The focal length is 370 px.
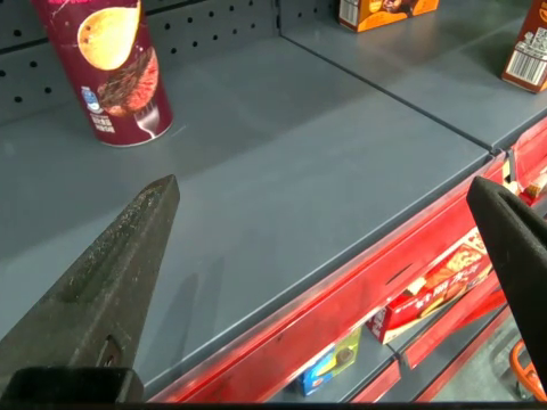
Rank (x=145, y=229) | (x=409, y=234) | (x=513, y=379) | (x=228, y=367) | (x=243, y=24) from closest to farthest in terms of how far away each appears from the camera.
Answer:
(x=145, y=229)
(x=228, y=367)
(x=409, y=234)
(x=243, y=24)
(x=513, y=379)

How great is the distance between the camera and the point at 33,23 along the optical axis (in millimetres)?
312

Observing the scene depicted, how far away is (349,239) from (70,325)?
178 millimetres

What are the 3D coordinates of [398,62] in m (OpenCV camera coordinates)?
(0.123, -0.140, 0.363)

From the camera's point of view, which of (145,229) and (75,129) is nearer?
(145,229)

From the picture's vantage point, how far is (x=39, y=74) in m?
0.324

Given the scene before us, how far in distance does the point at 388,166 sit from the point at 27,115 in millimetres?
304

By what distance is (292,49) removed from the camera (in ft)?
1.236

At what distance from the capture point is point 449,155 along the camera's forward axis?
0.274 meters

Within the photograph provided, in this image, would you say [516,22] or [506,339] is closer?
[516,22]

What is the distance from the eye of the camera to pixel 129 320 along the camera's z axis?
8.8 cm

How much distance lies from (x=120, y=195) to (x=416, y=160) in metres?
0.213

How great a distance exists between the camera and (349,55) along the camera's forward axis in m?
0.371

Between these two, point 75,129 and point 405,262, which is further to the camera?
point 75,129

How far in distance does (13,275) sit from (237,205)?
138mm

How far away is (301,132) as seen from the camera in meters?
0.293

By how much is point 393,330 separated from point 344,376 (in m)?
0.101

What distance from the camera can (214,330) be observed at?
0.194 metres

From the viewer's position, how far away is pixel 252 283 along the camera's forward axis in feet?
0.696

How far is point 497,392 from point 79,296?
3.736ft

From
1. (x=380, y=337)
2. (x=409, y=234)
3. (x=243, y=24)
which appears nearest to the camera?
(x=409, y=234)

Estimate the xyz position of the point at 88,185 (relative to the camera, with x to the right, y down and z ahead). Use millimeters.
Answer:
(-132, -14, 273)

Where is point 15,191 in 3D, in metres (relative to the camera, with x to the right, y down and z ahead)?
(-0.182, -0.009, 0.272)
